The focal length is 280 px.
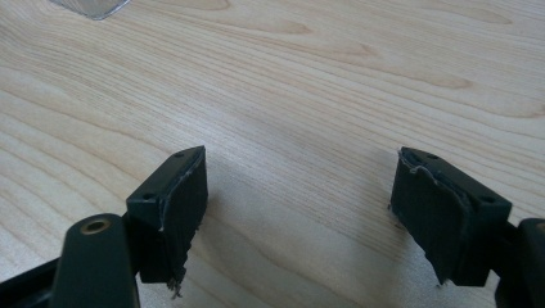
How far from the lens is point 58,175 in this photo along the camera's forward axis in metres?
0.111

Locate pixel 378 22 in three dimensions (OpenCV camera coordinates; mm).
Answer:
(59, -73, 153)

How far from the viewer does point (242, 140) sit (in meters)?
0.118

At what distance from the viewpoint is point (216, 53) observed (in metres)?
0.142

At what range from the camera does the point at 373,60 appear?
0.139 meters

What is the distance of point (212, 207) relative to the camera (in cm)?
10.5

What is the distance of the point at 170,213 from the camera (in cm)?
6.6

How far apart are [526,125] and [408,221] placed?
0.087 metres

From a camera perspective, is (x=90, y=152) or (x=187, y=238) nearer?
(x=187, y=238)

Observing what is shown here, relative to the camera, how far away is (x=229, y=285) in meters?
0.092

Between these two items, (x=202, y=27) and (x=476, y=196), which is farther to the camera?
(x=202, y=27)

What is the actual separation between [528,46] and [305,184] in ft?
0.464

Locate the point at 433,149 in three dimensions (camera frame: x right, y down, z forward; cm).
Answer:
(6.8, -0.2, 11.5)

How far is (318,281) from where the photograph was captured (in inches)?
3.63

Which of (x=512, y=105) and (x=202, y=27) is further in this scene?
(x=202, y=27)

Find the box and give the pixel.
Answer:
(90, 7)

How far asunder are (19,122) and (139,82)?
5.4 centimetres

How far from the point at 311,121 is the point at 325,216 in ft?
0.139
